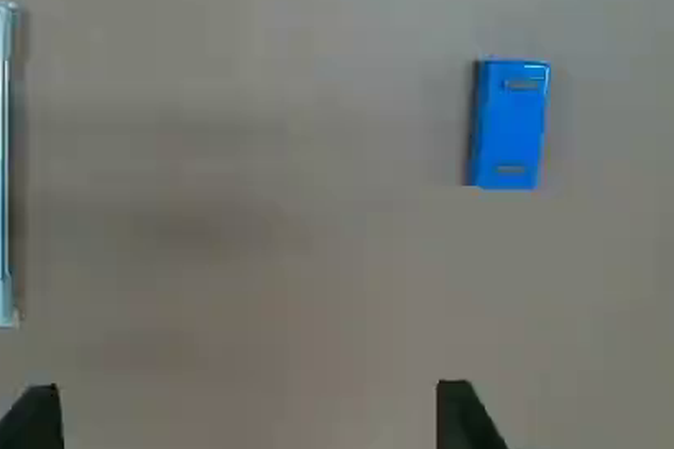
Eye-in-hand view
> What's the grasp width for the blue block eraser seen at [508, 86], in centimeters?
5.8 cm
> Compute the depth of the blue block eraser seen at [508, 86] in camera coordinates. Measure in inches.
20.7 in
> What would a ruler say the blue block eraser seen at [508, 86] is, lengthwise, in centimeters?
10.7 cm
